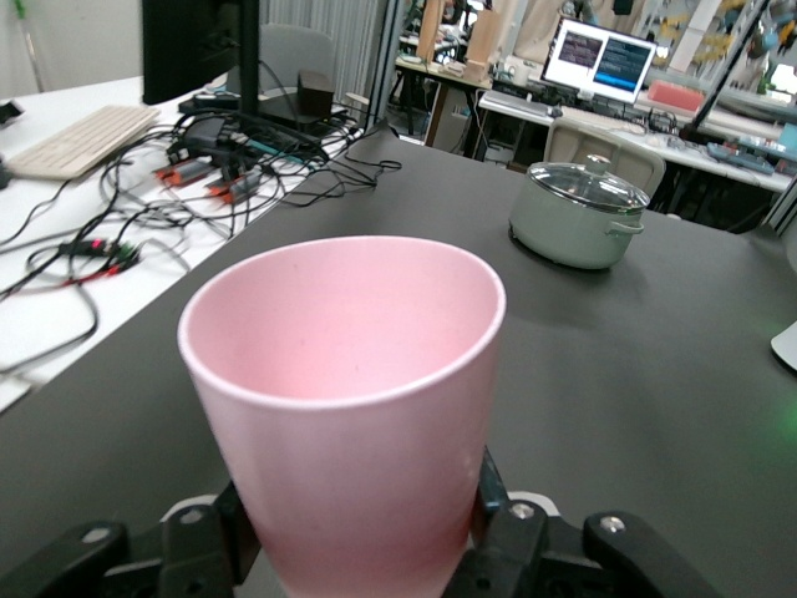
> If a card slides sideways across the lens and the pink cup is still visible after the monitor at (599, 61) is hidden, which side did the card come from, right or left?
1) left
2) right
2
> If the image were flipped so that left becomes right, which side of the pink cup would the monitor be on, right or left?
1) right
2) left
2
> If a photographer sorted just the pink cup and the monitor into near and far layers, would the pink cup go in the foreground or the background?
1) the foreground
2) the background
1
